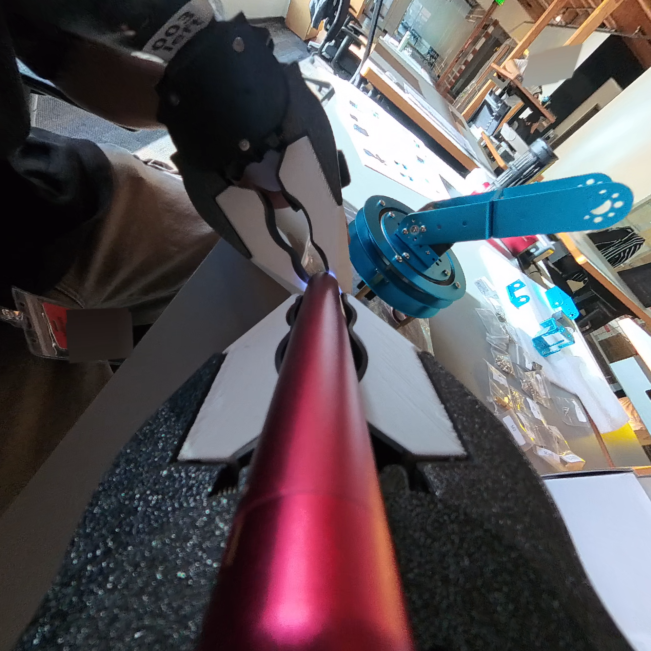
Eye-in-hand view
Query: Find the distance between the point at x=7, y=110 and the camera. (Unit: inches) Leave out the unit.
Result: 7.6
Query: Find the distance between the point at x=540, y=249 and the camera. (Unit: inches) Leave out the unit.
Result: 27.7
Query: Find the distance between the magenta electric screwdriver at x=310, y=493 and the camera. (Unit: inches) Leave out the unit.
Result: 1.7
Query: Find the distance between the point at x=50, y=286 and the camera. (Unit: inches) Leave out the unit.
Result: 11.8
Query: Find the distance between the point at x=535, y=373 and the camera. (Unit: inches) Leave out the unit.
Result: 15.8
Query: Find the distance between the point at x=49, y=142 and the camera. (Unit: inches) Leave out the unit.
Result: 12.2
